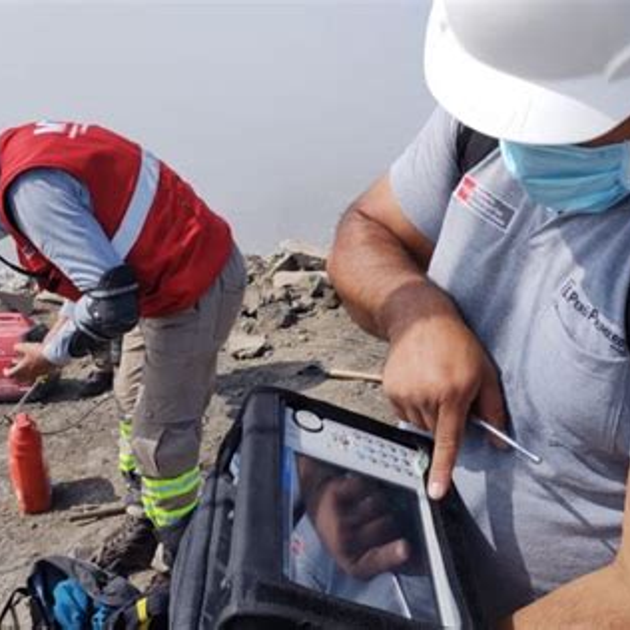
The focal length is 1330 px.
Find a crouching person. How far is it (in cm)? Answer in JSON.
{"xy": [112, 290], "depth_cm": 358.3}
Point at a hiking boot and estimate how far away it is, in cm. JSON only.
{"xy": [128, 547], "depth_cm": 400.0}
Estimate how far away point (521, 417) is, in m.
2.325
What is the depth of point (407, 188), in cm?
250.9
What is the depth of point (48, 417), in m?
4.962
